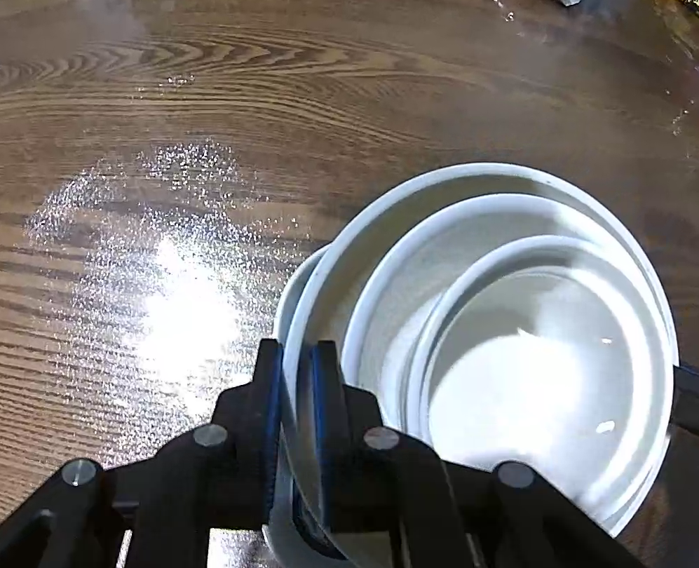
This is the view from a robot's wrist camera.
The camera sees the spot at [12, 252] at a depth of 17.6 cm.
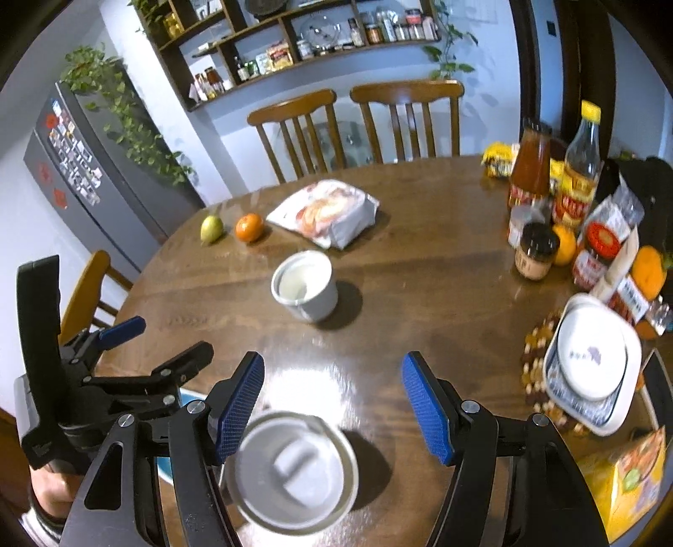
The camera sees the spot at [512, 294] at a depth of 30.2 cm.
